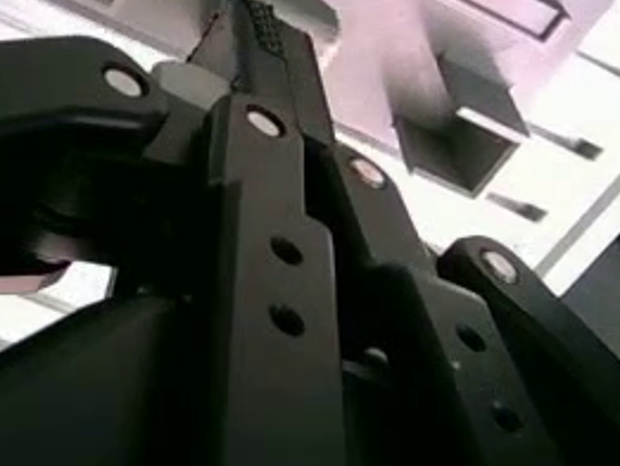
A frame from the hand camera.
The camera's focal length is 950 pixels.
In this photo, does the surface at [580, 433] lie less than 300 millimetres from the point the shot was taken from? yep
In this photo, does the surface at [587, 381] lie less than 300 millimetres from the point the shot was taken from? yep
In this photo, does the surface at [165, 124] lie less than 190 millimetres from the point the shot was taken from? yep
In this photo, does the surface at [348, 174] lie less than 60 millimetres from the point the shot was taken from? nope
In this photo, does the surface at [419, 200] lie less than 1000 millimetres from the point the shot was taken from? yep
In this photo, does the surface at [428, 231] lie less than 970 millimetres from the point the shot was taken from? yep
